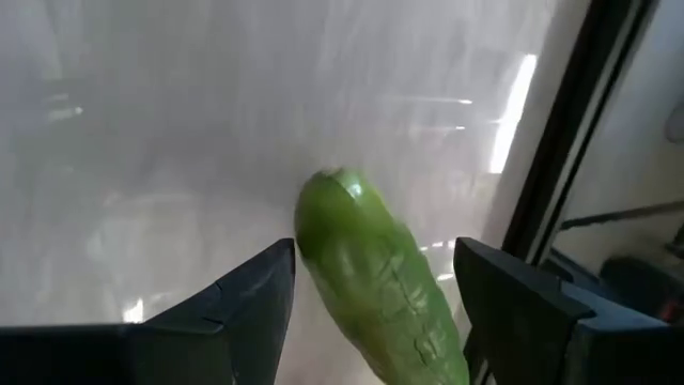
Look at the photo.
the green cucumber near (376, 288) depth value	4.4 inches
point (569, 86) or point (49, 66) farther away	Point (569, 86)
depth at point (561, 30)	6.3 inches
